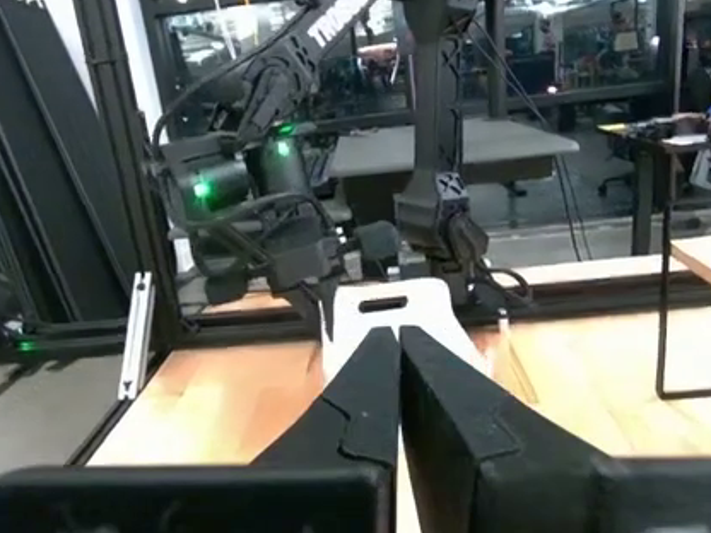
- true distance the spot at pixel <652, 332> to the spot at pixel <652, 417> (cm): 16.6
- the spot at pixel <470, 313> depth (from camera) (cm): 67.6
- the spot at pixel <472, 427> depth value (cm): 6.6
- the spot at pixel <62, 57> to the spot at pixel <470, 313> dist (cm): 312.4
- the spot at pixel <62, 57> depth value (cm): 296.5
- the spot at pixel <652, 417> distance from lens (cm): 47.9
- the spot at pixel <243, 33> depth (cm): 335.8
